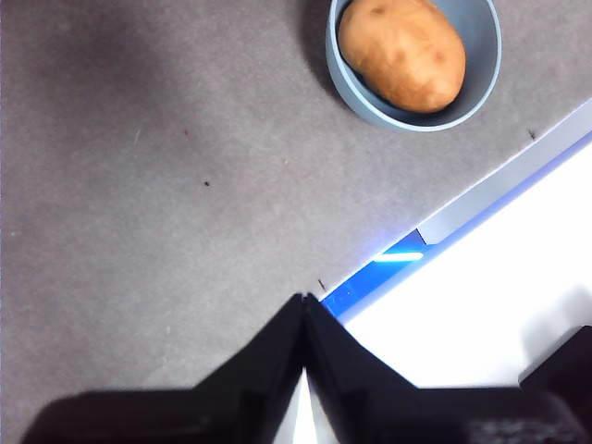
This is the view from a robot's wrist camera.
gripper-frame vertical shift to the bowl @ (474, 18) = up by 4.0 in
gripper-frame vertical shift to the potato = up by 3.3 in
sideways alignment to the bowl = right by 4.6 in
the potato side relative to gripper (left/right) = right
